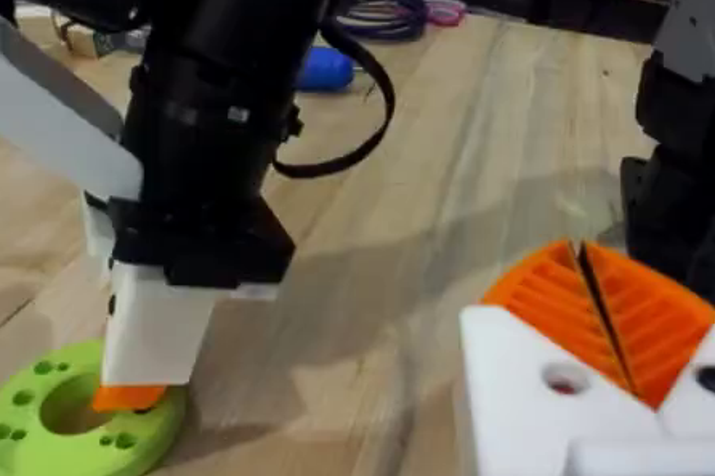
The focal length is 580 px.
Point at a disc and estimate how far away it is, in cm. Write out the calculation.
Position in the image: (29, 436)
Endpoints: (0, 386), (149, 471)
Apparent size = √((149 - 0)² + (471 - 386)²) = 172 px
Real size ≈ 8.7 cm
Distance from the camera = focal length · real size / apparent size = 580 · 8.7 / 172 = 29.3 cm
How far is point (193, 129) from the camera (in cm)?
20.6
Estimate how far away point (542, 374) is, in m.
0.135
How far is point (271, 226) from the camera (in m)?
0.236
